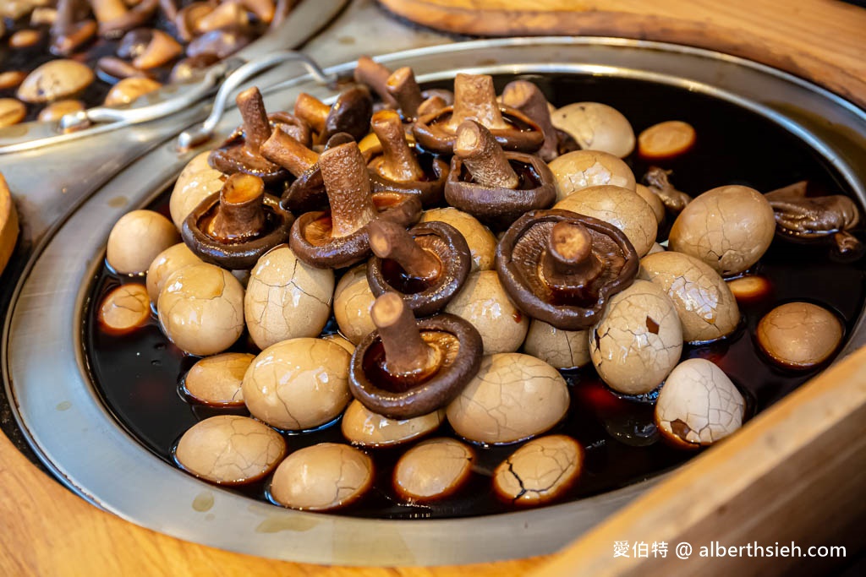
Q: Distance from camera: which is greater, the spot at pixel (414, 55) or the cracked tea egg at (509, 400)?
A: the spot at pixel (414, 55)
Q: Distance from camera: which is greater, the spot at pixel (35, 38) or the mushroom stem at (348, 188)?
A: the spot at pixel (35, 38)
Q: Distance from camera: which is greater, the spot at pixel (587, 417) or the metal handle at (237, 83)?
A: the metal handle at (237, 83)
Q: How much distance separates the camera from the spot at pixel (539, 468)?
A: about 0.468 metres
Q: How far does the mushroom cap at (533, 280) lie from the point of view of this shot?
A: about 0.502 metres
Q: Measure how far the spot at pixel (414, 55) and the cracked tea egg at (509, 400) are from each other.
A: about 0.334 metres
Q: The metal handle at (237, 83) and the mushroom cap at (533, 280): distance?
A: about 0.278 metres
